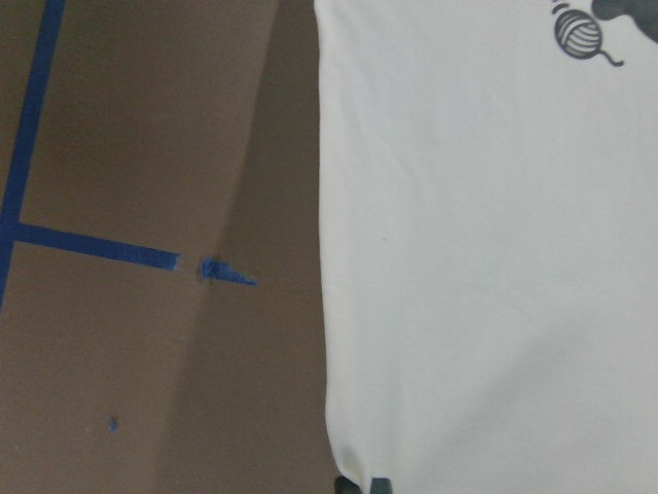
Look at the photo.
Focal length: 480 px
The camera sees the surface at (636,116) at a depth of 26.6 cm.
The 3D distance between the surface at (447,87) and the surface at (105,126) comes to 18.6 cm.
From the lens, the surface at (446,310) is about 24.5 cm away.
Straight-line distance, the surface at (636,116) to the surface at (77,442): 36.3 cm.
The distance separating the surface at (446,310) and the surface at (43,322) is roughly 21.9 cm.
